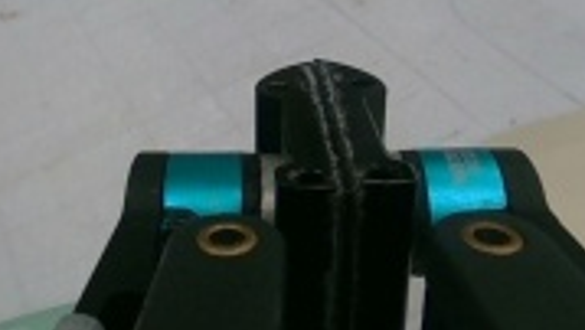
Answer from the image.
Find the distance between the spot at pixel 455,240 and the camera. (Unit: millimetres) It's roughly 67mm from the lens.
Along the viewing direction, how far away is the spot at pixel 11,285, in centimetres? About 17.7cm from the camera.
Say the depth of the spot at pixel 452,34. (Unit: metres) Approximately 0.223m.
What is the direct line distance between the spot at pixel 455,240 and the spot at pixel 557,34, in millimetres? That's roughly 169mm.
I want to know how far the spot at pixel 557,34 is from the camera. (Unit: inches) Its depth is about 8.5in.
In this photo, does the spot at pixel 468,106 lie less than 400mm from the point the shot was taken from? yes
